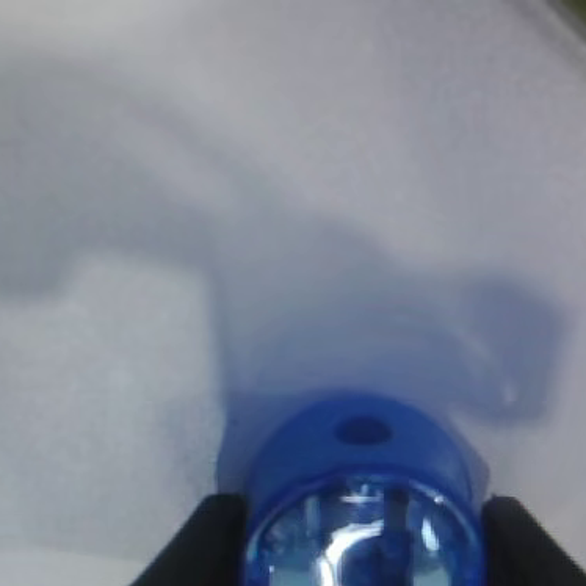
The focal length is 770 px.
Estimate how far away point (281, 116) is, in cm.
9.4
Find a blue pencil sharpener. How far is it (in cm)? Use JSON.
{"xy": [365, 563], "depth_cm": 10.3}
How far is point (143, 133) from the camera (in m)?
0.095
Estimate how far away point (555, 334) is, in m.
0.110
